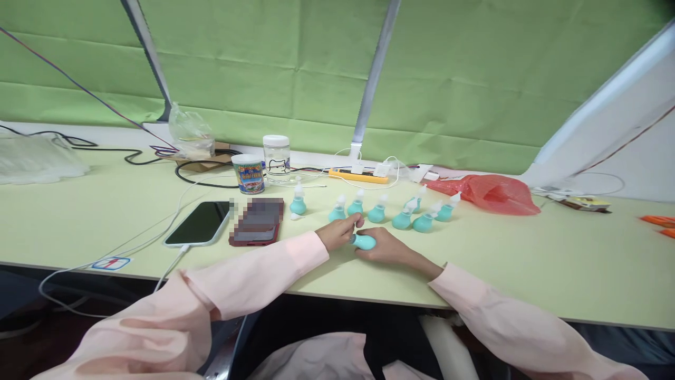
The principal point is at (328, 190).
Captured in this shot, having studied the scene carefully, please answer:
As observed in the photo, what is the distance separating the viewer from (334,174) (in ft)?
2.008

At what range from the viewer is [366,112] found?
0.639 meters

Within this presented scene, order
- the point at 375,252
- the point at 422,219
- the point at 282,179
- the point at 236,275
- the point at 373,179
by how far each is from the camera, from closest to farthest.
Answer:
the point at 236,275 < the point at 375,252 < the point at 422,219 < the point at 282,179 < the point at 373,179

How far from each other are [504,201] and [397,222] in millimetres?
474

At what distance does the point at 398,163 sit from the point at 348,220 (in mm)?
456

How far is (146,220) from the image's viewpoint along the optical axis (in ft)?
1.367

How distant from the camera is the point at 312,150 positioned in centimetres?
66.4

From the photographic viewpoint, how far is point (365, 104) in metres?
0.618

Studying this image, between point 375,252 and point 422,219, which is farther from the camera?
point 422,219

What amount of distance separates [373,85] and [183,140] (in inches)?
25.99

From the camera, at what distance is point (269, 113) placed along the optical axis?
0.610 m

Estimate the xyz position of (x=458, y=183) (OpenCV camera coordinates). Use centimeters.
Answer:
(43.7, -3.1, 56.3)

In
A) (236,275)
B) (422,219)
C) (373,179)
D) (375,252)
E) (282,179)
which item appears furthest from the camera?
(373,179)

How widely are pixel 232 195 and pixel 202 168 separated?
233 millimetres

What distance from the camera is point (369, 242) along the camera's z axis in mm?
272

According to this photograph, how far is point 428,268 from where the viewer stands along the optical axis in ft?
0.774

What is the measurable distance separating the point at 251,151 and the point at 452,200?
0.697m

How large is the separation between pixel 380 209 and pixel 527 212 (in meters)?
0.512

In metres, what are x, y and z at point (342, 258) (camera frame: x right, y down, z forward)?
(0.024, 0.157, 0.294)

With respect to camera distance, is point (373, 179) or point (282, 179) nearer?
point (282, 179)

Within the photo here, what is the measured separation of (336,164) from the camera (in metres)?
0.683

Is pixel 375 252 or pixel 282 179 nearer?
pixel 375 252

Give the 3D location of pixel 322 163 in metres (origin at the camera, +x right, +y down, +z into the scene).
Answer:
(-0.023, -0.149, 0.687)
